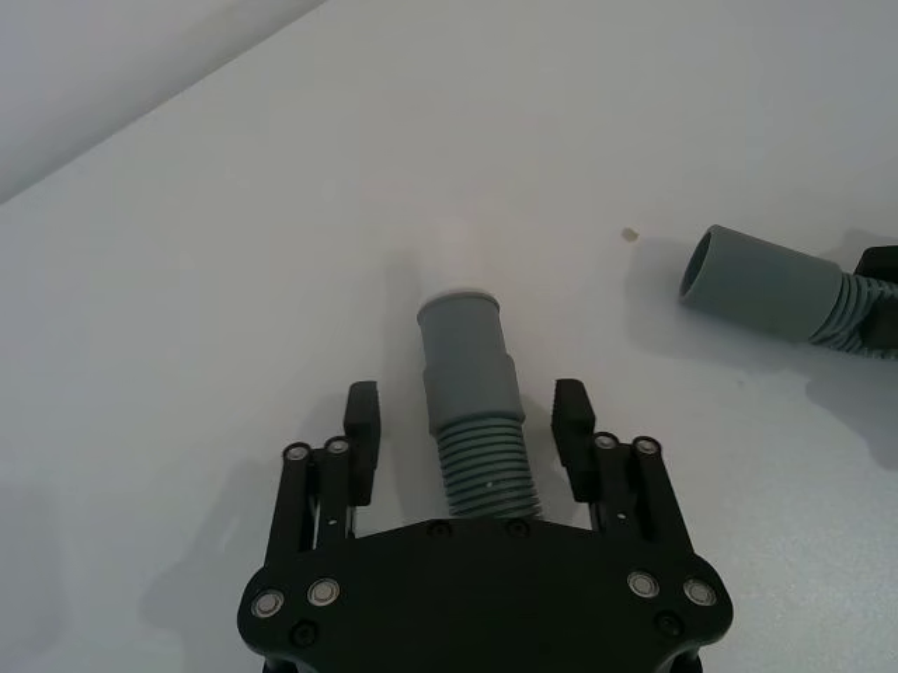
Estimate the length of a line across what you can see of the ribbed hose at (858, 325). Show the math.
True size ~ 2.4 cm
Opposite edges: (852, 354), (869, 278)
Apparent size = sqrt((869 - 852)**2 + (354 - 278)**2) = 78 px
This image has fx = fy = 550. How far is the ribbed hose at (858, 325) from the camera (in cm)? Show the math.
Distance = focal length * true size / apparent size = 550 * 2.4 / 78 = 16.9 cm
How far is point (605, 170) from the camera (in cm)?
22.0
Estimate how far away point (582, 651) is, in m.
0.08
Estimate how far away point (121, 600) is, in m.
0.13
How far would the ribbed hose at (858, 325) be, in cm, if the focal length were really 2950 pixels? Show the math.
Distance = focal length * true size / apparent size = 2950 * 2.4 / 78 = 90.8 cm
